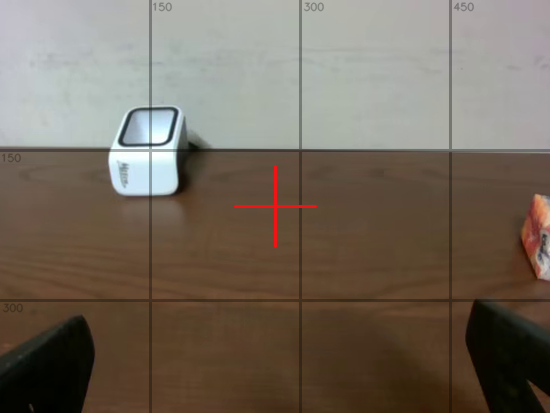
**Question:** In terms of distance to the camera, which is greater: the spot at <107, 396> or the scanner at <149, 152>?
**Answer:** the scanner at <149, 152>

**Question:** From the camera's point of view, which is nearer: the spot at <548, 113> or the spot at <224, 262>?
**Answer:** the spot at <224, 262>

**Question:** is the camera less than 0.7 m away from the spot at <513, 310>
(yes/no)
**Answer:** yes

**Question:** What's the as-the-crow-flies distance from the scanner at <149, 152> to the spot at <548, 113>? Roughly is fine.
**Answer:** 0.58 m

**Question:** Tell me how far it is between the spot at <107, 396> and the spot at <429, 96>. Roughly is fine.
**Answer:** 0.55 m

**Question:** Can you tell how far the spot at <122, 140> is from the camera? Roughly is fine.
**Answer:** 0.48 m

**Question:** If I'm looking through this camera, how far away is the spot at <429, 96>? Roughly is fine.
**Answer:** 0.56 m

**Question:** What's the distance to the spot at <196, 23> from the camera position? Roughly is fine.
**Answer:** 0.52 m

